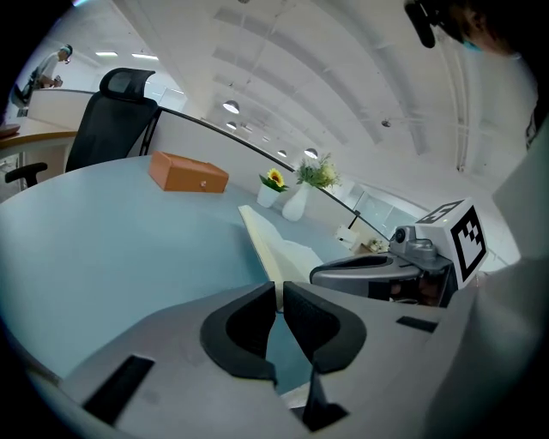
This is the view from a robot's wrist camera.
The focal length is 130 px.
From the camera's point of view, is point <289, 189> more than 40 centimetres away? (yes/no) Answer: yes
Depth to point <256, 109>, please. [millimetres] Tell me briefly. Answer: The camera is separated from point <256, 109> by 4236 millimetres.
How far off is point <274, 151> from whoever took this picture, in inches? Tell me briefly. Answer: Relative to the camera, point <274, 151> sits at a depth of 228.5 inches.
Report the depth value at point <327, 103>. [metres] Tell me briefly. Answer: In camera coordinates, point <327, 103> has a depth of 2.875 metres.
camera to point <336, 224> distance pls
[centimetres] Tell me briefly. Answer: Seen from the camera, point <336, 224> lies at a depth of 120.1 centimetres.
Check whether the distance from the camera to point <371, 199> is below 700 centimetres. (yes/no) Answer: yes
